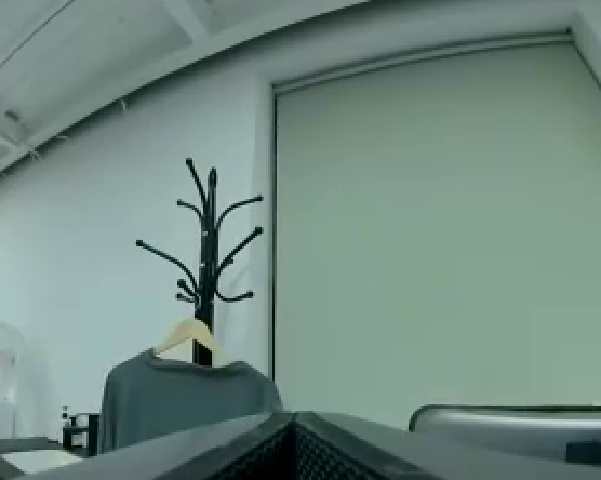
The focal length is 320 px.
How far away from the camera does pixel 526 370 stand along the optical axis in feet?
3.155

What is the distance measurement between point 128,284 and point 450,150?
5.214 ft

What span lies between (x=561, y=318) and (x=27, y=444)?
225.8 centimetres

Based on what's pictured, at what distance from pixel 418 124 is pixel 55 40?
2.207 meters

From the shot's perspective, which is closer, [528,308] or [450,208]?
[528,308]

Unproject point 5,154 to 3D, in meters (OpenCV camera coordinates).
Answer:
(-2.627, -0.799, 2.269)

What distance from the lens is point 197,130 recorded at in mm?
1614

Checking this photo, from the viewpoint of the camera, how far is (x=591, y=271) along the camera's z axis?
0.984 meters

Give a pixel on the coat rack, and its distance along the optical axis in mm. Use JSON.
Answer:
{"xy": [208, 223], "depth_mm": 950}

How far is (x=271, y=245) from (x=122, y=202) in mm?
907

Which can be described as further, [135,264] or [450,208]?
[135,264]

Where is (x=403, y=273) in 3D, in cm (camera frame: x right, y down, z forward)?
(39.7, 12.8, 122.2)

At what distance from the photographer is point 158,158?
5.419 feet

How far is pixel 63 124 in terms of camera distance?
2.035 metres

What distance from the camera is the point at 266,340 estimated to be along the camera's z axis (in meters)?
1.256

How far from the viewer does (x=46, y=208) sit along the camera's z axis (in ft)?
6.472

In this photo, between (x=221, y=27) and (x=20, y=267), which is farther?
(x=20, y=267)

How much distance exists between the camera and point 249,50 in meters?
1.707
